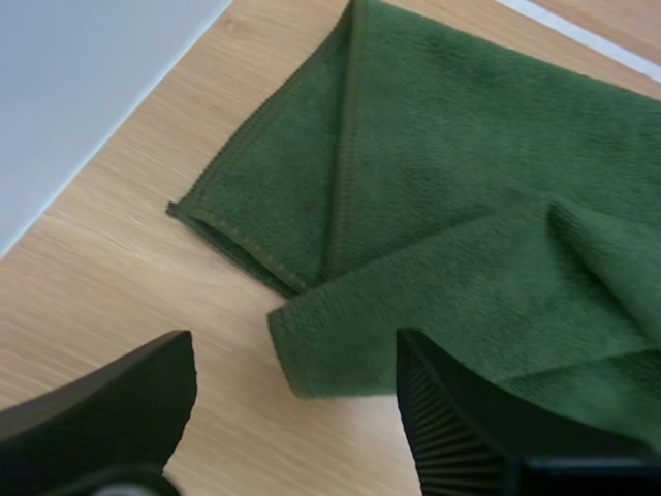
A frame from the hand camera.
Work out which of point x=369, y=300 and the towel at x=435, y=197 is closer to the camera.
point x=369, y=300
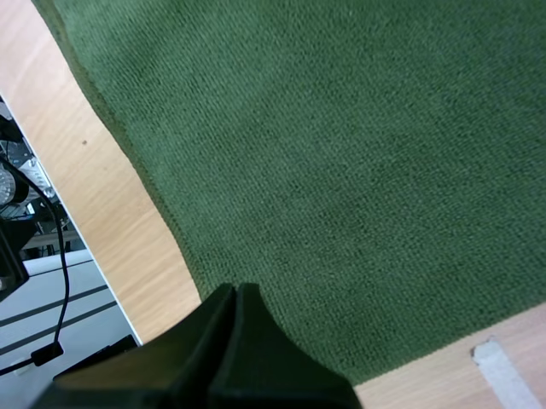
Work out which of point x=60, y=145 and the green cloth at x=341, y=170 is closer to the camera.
green cloth at x=341, y=170
